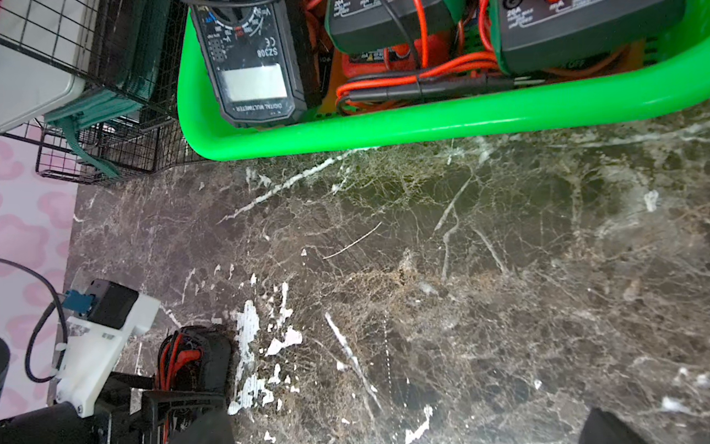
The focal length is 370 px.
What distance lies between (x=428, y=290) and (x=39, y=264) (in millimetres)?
719

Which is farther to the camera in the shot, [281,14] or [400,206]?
[400,206]

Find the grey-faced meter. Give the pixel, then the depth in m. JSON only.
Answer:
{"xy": [595, 14], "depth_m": 0.140}

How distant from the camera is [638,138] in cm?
19.4

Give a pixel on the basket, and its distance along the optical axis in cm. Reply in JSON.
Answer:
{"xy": [451, 124], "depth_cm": 16.2}

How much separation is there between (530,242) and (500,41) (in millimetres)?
118

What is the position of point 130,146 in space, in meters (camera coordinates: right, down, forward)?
(-0.323, -0.103, 0.596)

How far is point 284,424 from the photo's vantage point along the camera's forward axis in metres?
0.335

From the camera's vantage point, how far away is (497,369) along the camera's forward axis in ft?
0.748

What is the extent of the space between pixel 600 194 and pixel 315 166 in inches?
9.41

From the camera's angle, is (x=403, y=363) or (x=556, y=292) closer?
(x=556, y=292)

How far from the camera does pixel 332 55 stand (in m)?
0.281

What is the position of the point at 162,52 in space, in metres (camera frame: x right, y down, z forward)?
(-0.172, -0.145, 0.368)

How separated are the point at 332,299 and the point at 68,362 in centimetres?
19.9

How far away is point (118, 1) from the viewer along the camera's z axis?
0.992 feet

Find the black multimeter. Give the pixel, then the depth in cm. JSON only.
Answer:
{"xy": [247, 34], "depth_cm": 22.6}

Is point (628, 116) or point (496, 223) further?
point (496, 223)

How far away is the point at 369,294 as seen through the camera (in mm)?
298

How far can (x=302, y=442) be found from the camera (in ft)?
1.049

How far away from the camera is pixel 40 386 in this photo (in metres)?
0.691
